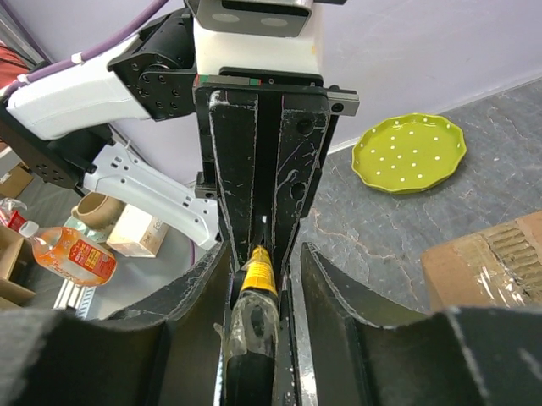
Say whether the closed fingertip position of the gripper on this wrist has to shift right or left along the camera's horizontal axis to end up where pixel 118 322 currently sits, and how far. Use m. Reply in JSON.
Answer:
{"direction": "left", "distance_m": 0.028}

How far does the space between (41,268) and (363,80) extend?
271.3 centimetres

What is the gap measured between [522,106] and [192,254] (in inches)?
26.90

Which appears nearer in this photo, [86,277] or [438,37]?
[438,37]

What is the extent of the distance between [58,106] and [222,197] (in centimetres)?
25.4

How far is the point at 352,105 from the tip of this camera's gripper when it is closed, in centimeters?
8.2

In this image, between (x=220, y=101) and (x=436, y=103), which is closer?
(x=220, y=101)

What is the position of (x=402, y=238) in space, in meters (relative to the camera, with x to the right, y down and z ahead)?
(0.212, 0.055, 0.525)

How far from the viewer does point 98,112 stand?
30.6 cm

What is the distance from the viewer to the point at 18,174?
10.524 feet

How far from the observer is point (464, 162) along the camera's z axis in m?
0.562

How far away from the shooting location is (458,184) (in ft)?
1.774

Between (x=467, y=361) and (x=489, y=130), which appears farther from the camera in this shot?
(x=489, y=130)

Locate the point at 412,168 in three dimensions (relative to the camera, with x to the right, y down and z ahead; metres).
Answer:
(0.255, -0.062, 0.588)

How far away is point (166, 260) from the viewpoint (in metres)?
0.723

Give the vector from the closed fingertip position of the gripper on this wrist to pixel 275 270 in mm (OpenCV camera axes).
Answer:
(5, 14, 25)

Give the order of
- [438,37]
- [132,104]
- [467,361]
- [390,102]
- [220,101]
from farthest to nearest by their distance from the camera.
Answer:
[390,102] → [438,37] → [132,104] → [220,101] → [467,361]

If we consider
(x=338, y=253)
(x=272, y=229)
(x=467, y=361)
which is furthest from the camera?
(x=338, y=253)

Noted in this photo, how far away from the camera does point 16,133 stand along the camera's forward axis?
0.348 m

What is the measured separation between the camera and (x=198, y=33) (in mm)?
145

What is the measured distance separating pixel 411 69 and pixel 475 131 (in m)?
0.177

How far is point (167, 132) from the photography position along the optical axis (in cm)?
74.8

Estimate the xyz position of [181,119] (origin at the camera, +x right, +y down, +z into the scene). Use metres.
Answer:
(-0.192, -0.184, 0.724)

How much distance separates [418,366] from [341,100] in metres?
0.138

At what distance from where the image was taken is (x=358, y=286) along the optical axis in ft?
0.308

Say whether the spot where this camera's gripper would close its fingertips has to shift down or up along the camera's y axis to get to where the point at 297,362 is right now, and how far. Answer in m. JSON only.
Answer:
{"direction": "down", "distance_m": 0.209}

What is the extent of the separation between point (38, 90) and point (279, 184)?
0.290 metres
